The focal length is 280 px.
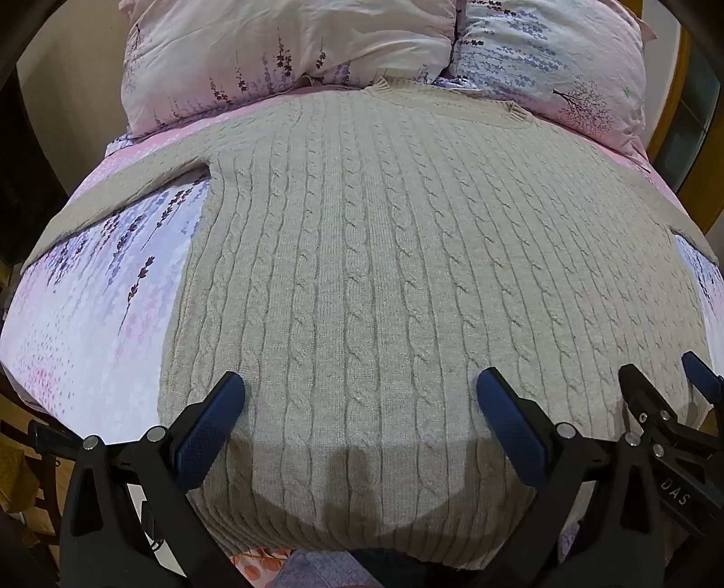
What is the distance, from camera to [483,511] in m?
0.08

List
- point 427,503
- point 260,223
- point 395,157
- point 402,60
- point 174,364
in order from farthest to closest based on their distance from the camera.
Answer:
point 402,60 > point 395,157 > point 260,223 > point 174,364 > point 427,503

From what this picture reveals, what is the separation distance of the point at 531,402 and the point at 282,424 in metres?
0.10

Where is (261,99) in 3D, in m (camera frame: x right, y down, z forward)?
(-0.148, -0.290, 0.321)

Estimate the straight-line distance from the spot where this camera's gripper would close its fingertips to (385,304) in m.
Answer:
0.03

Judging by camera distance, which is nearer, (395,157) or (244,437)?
(244,437)

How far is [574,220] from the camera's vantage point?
173 millimetres

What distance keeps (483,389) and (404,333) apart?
44mm

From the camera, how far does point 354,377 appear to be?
0.12 metres

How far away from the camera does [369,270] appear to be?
0.14 m

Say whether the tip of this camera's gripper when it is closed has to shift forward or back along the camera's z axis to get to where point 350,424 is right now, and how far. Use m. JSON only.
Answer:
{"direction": "back", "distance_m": 0.026}

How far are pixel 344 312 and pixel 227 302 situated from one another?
0.06 m

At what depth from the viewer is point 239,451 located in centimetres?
9.7

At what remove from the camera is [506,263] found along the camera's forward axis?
147 millimetres

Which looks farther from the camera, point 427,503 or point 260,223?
point 260,223

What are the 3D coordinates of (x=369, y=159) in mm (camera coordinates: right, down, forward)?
(6, -105, 200)

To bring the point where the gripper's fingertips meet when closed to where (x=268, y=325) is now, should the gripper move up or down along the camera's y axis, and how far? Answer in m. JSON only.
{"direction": "up", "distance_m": 0.020}

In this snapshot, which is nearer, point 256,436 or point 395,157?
point 256,436

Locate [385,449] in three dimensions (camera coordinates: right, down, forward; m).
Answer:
(0.010, 0.062, 0.099)

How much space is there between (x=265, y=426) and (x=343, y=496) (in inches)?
1.72

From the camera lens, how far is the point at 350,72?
29.2 centimetres

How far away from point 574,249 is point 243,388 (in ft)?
0.73

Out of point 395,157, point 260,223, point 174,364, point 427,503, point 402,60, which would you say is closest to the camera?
point 427,503

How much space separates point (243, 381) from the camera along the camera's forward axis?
4.46 inches

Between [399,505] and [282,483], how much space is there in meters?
0.05

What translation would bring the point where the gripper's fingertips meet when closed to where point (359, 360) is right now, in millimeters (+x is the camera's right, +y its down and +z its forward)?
(0, -6, -11)

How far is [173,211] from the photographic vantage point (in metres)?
0.19
